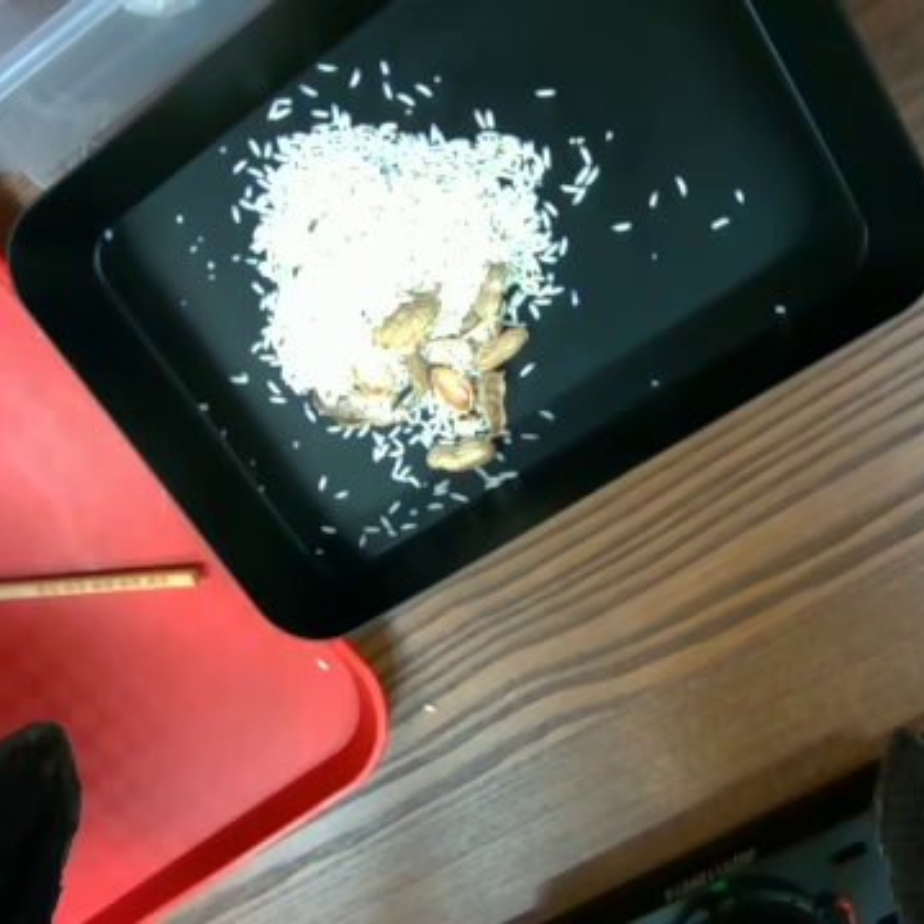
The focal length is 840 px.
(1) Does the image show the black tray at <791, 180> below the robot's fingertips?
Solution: no
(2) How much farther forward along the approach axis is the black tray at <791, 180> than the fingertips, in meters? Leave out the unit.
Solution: 0.233
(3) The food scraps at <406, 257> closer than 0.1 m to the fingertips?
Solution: no
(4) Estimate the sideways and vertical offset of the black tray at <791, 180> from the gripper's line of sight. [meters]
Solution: right by 0.109, up by 0.040
